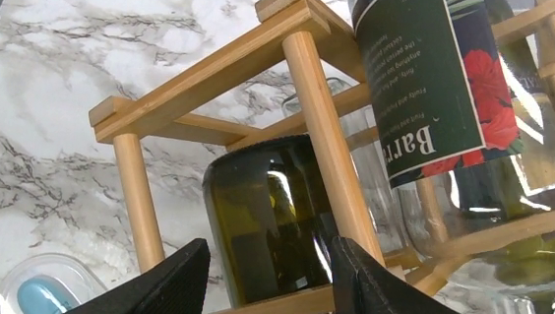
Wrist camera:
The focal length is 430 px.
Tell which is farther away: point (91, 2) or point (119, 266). point (91, 2)
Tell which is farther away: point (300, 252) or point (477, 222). point (300, 252)
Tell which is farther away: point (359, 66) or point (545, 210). point (359, 66)
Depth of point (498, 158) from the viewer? approximately 12.8 centimetres
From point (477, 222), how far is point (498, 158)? approximately 2.1 centimetres
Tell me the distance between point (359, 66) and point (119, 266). approximately 25.4 centimetres
